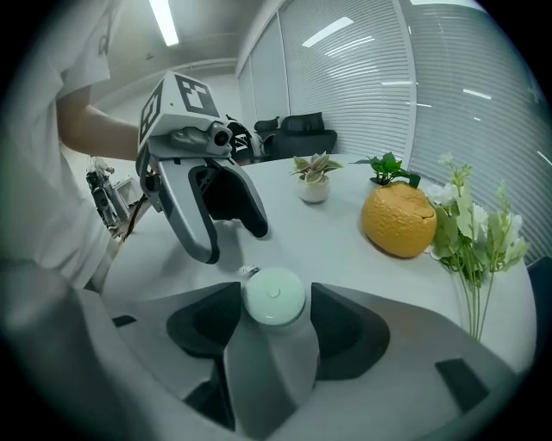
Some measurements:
estimated depth of the spot at (321, 288) = 8.2 centimeters
the small round white tape measure at (274, 296) depth estimate = 9.5 centimeters
the spot at (344, 180) range from camera = 33.7 centimeters
the spot at (245, 264) distance from lens = 14.1 centimeters
est. distance the spot at (344, 180) to the small round white tape measure at (274, 296) = 35.7 centimeters
the spot at (357, 165) → the spot at (320, 265) length = 54.3 centimeters
proximity winner the spot at (320, 265) vs the spot at (171, 220) = the spot at (171, 220)
the spot at (357, 165) range from camera = 48.2 centimeters
